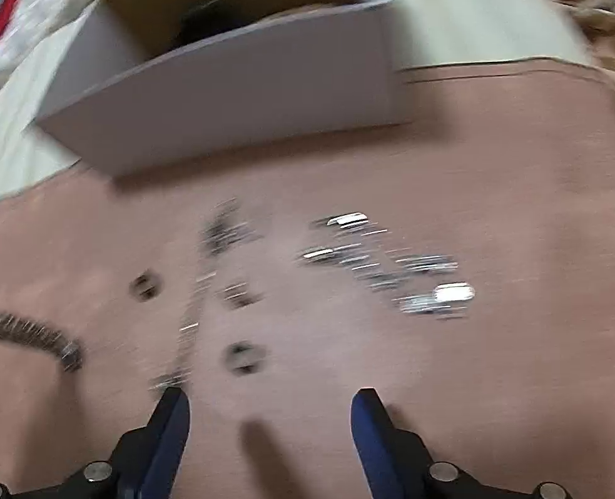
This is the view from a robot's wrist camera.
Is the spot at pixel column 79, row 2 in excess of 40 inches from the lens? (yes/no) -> no
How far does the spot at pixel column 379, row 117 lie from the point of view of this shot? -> roughly 7.3 inches
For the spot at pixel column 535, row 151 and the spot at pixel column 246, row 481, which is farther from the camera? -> the spot at pixel column 535, row 151
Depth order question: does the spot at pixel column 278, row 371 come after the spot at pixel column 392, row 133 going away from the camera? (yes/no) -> no
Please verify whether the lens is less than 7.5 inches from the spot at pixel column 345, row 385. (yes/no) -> yes
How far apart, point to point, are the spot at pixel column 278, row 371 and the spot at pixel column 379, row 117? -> roughly 5.2 inches
